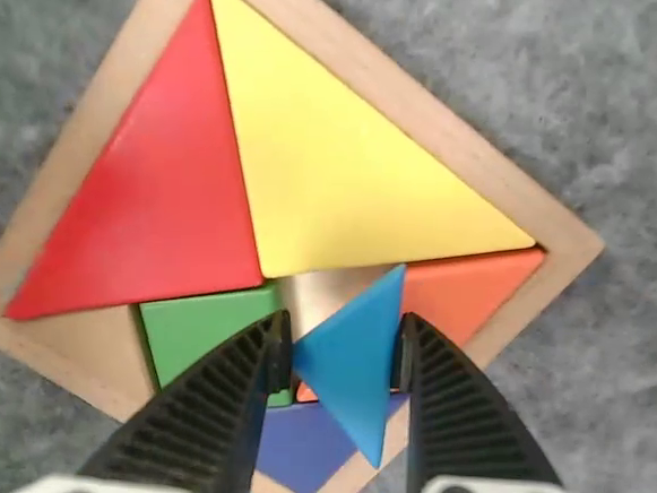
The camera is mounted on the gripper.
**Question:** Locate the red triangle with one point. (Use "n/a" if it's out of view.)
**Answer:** (147,226)

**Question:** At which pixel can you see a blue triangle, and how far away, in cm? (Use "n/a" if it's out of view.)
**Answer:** (355,372), 11.4 cm

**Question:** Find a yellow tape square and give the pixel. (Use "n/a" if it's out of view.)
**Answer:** n/a

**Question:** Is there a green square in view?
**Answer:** yes

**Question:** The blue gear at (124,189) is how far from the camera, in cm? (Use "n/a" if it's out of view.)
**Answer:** n/a

